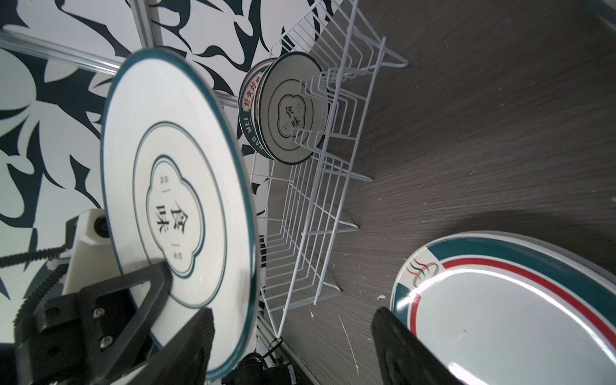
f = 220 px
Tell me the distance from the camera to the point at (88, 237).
191 millimetres
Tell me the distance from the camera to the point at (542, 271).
141 millimetres
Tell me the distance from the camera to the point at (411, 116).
276 millimetres
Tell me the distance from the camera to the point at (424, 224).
248 millimetres
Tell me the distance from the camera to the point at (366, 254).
324 millimetres
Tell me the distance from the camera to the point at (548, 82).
168 millimetres
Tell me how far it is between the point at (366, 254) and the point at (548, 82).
245 millimetres
